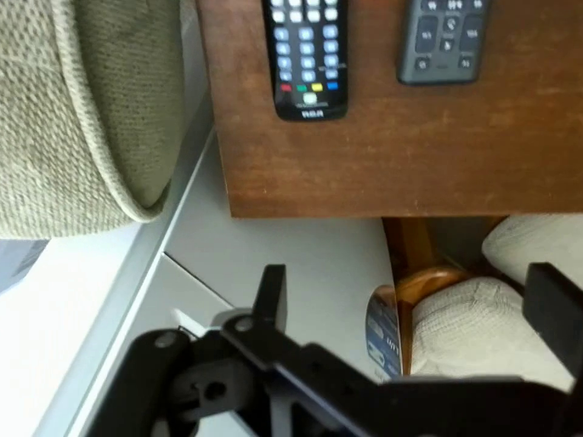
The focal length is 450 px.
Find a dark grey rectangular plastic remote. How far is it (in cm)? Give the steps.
Position in the image: (443, 40)
Edge pixels: (405, 35), (481, 47)
Apparent size = √((481 − 405)² + (47 − 35)²) = 77 px
Actual size ≈ 4.7 cm
Depth = focal length × actual size / apparent size = 450 × 4.7 / 77 = 27.5 cm
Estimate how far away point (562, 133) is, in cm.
33.4
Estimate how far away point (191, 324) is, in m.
0.333
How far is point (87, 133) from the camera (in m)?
0.198
